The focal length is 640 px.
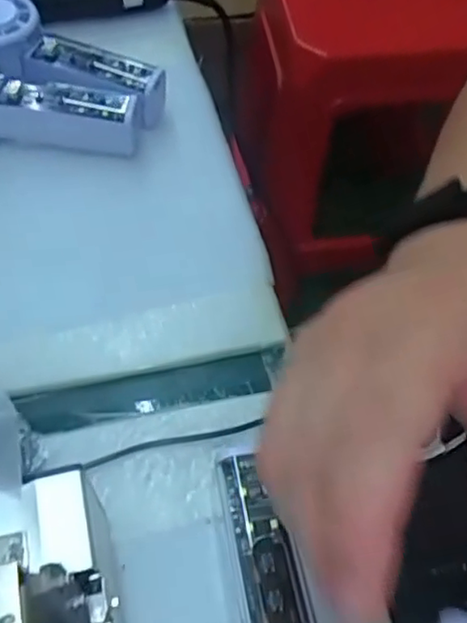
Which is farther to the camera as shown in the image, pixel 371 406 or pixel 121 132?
pixel 121 132

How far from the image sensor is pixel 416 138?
1181 mm

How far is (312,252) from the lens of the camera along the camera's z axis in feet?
3.731

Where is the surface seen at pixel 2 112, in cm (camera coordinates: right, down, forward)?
(-15.9, -13.7, 43.3)

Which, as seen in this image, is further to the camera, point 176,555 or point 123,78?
point 123,78

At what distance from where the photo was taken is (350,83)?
886 mm

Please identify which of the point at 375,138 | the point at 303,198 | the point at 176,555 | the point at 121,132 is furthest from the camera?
the point at 375,138

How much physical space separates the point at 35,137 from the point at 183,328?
188 mm

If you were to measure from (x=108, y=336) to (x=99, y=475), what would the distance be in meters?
0.083

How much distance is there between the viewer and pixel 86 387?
36.2 cm

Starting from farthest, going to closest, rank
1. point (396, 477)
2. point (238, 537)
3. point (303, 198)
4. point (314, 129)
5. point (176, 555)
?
point (303, 198)
point (314, 129)
point (176, 555)
point (238, 537)
point (396, 477)

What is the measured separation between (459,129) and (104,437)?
26.0cm

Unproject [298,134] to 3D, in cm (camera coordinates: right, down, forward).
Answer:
(9.4, -25.8, 93.7)

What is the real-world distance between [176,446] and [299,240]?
819 mm

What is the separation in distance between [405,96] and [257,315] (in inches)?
26.61

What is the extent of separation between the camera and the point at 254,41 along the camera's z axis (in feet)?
3.919

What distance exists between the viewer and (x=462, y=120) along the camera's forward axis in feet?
1.192

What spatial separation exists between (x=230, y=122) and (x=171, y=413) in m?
1.020

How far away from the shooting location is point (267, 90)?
1268 mm

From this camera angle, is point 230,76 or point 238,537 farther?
point 230,76

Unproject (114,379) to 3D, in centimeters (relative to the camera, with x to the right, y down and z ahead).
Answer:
(-6.8, 3.9, 36.5)

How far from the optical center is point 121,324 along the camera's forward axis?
376 mm

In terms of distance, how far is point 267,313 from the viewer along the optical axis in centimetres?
38.3
